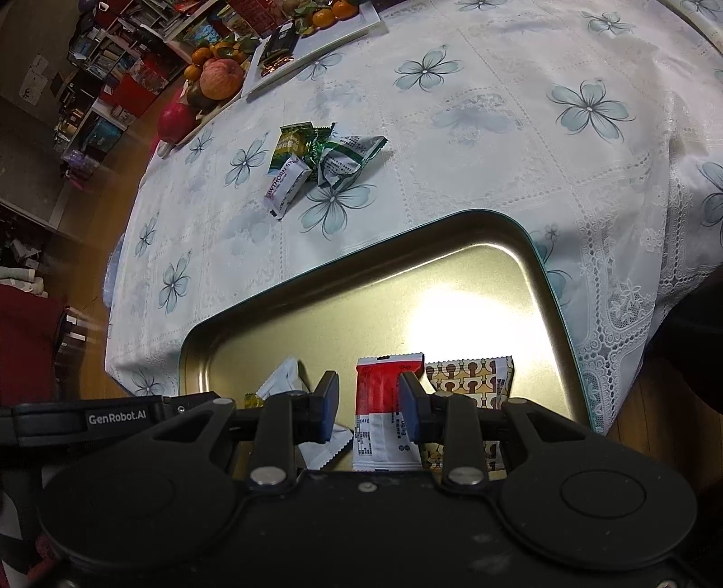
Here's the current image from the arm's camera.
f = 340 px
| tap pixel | Not in view. |
| the spot at (x=560, y=257) farther than the spot at (x=624, y=320) by (mm) | 47 |
| the spot at (x=579, y=66) observed depth (mm) | 226 |
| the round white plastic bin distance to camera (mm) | Can't see any round white plastic bin. |
